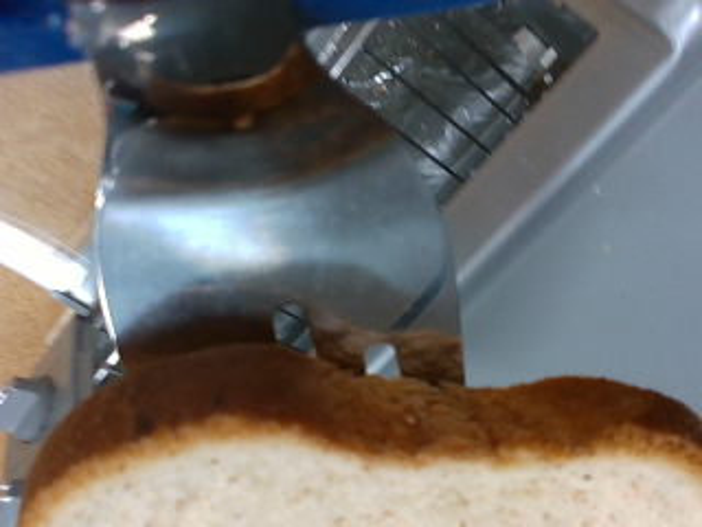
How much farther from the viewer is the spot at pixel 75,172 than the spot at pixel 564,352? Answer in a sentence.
From the viewpoint, the spot at pixel 75,172 is farther than the spot at pixel 564,352 by approximately 17.8 cm.
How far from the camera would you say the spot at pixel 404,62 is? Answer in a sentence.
The spot at pixel 404,62 lies at roughly 33.4 cm from the camera.
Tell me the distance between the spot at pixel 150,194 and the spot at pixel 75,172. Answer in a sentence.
The distance from the spot at pixel 150,194 to the spot at pixel 75,172 is 36.0 cm.
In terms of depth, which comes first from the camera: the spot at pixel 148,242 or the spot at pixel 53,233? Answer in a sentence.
Comparing how far the spot at pixel 148,242 and the spot at pixel 53,233 are from the camera, the nearer is the spot at pixel 148,242.
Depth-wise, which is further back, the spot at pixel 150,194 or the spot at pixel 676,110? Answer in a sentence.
Of the spot at pixel 150,194 and the spot at pixel 676,110, the one sitting further away is the spot at pixel 676,110.
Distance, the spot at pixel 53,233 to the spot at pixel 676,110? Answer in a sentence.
distance from the spot at pixel 53,233 to the spot at pixel 676,110 is roughly 36.8 cm
